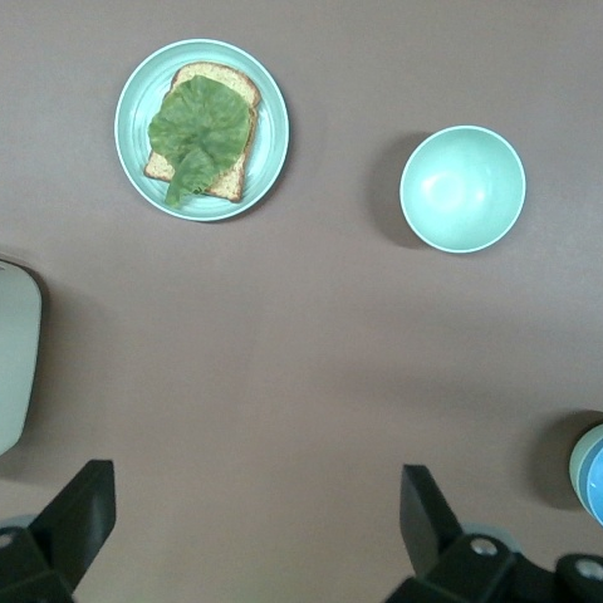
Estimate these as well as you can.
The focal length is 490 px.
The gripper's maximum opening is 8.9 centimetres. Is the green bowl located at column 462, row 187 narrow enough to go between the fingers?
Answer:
no
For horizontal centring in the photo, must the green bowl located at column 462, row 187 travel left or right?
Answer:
left
